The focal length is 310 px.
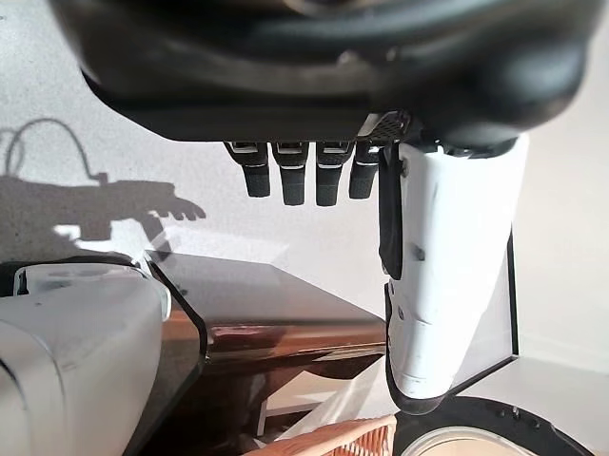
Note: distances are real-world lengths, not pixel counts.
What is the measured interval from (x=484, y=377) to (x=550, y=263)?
52.2 cm

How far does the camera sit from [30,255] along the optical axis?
39.8 cm

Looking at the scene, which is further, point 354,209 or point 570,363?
point 570,363

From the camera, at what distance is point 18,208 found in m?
0.394

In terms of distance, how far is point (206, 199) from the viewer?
1.709 ft

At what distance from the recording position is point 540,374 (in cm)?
95.7

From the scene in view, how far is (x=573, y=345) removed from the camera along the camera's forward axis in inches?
42.79

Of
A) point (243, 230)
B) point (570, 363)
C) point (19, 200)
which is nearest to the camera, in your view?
point (19, 200)

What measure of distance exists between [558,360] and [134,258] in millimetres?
1362

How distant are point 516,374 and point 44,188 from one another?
1252 millimetres

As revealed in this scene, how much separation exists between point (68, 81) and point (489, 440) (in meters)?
0.727

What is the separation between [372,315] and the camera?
1.292 ft

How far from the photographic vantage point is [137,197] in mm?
470

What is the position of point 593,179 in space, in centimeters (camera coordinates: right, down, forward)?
(97.4, -15.2, 106.6)

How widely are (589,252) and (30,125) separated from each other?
1.503 m

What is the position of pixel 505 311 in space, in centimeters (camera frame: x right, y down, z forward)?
(72.5, 33.3, 115.8)

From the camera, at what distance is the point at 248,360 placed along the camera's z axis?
0.829ft

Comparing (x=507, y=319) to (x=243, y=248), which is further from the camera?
(x=507, y=319)

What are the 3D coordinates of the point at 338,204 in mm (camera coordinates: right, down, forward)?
(56, -41, 688)

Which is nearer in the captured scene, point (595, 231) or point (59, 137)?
point (59, 137)

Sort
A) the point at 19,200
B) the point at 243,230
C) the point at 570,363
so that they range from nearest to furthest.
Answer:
the point at 19,200 → the point at 243,230 → the point at 570,363

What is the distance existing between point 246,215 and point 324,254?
19.2cm

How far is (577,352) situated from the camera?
1.081 m
